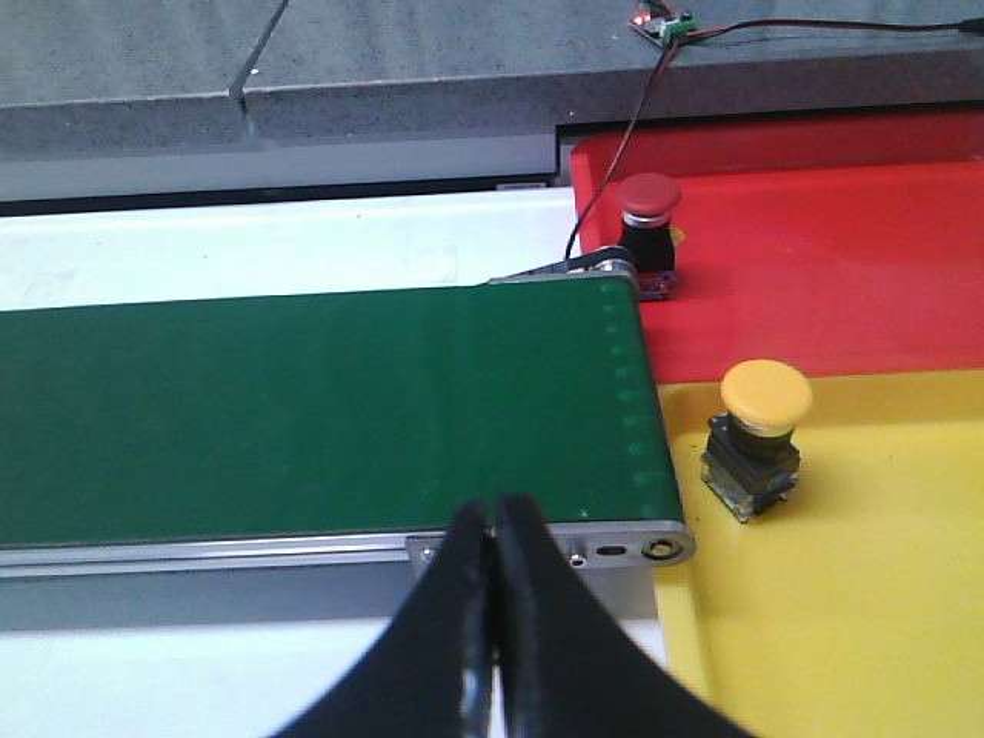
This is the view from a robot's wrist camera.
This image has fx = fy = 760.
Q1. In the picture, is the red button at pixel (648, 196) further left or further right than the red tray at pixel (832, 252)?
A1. left

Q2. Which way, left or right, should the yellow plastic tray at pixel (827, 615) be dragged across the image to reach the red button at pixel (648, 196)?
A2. left

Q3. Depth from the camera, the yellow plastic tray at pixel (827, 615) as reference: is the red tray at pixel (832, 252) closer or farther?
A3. farther

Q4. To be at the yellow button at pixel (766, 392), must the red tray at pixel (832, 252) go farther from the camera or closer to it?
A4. closer

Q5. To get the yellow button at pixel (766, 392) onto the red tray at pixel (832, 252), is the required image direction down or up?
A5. up

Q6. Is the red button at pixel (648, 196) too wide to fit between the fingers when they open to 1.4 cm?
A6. yes

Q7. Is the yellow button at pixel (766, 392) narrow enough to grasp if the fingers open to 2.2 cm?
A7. no

